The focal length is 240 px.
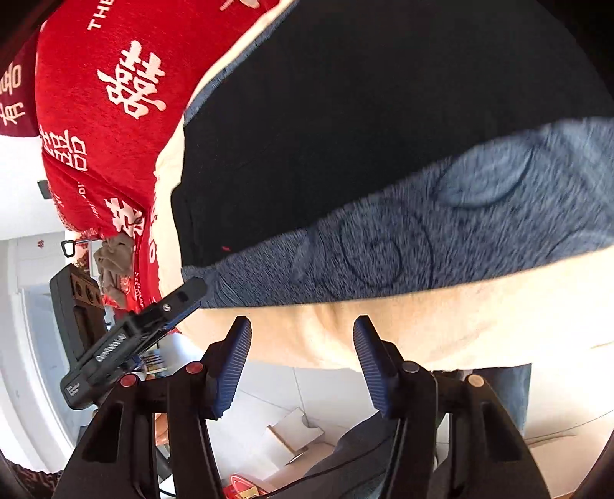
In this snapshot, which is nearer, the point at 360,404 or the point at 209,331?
the point at 209,331

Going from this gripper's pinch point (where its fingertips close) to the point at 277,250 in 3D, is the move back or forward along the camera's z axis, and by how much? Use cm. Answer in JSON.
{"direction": "forward", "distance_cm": 5.9}

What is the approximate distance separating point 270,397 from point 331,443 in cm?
42.5

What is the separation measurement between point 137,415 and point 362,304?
14.1 centimetres

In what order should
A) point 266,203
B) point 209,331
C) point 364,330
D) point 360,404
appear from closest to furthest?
point 364,330 → point 266,203 → point 209,331 → point 360,404

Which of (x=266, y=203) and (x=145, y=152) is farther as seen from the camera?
(x=145, y=152)

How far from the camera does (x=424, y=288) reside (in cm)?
12.1

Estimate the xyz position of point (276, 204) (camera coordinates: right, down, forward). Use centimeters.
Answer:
(-2.2, -4.7, 18.5)

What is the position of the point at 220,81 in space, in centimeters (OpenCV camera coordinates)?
(-13.8, -30.0, 28.6)

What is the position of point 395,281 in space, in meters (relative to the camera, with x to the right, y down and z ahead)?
(0.054, 0.010, 0.133)

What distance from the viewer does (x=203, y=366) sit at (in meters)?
0.076

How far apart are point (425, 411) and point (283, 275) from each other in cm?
15.1

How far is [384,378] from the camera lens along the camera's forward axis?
0.070 meters

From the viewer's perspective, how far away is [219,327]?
0.981ft

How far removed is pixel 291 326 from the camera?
210 millimetres

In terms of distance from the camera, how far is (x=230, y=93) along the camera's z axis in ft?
0.861

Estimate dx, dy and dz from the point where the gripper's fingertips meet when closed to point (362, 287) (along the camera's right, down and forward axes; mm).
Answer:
(37, -21, 20)

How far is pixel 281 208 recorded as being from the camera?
0.182m

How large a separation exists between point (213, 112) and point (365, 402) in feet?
3.113

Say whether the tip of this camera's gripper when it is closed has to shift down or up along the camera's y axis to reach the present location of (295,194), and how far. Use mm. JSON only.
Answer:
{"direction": "up", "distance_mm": 87}

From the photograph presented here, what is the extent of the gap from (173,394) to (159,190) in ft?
2.100

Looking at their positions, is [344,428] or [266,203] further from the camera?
[344,428]

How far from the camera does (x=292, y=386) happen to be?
1004 mm

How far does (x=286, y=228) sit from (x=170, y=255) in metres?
0.395

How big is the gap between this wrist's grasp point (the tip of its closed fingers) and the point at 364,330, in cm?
4.0

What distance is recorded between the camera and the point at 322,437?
87.4 centimetres

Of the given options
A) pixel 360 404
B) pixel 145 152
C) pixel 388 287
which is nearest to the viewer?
pixel 388 287
